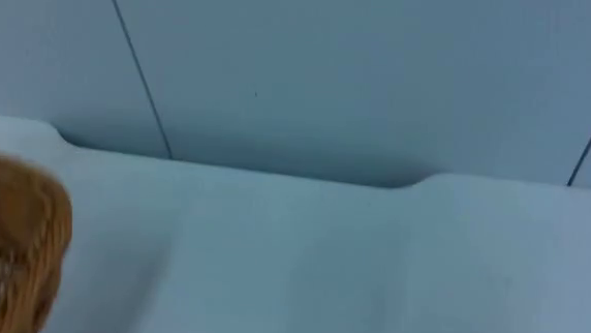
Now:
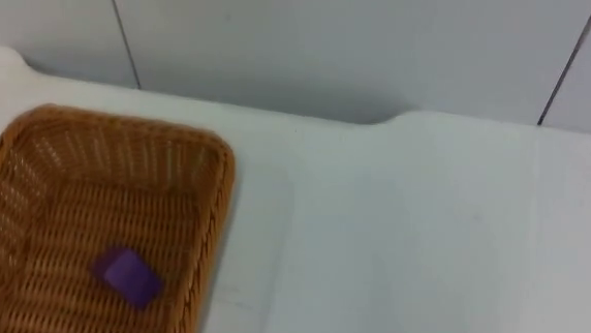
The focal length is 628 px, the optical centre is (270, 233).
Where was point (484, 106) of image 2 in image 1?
[511, 168]
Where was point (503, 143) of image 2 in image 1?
[533, 204]
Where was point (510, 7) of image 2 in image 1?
[535, 78]
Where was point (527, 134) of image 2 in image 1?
[557, 195]
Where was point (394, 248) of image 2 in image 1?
[424, 317]
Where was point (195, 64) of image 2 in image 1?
[223, 132]
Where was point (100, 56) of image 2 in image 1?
[131, 126]
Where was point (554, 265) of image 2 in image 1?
out of view
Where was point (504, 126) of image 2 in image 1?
[533, 187]
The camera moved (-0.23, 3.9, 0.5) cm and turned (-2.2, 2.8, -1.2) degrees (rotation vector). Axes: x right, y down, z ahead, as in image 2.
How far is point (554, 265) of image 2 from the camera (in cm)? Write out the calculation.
Same point in image 1: out of view, so can't triangulate
Depth ~ 52.0 cm
